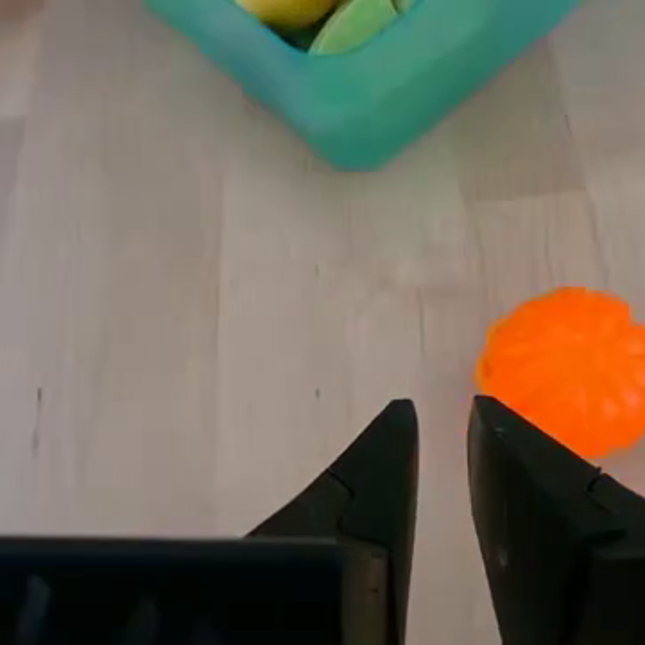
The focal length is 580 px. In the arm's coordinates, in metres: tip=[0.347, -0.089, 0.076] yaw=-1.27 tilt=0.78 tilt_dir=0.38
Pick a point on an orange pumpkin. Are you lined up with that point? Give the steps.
Orange pumpkin: at (572, 364)
Going straight down, the gripper lands at: (430, 488)
Offset right in the image: about 0.041 m
Offset up in the image: about 0.030 m
Image right, in the arm's axes = (cos(yaw), sin(yaw)) = (cos(-1.27), sin(-1.27)) = (0.296, -0.955)
Image up, in the arm's axes = (-sin(yaw), cos(yaw)) = (0.955, 0.296)
Move = offset right * image right + offset up * image up = 0.041 * (0.296, -0.955) + 0.030 * (0.955, 0.296) = (0.041, -0.030) m
Target = tip + move = (0.347, -0.089) + (0.041, -0.030) = (0.388, -0.119) m
Length of the move = sqrt(0.041^2 + (-0.030)^2) = 0.051 m
Lined up (within 0.02 m)? 0.051 >= 0.02, so no
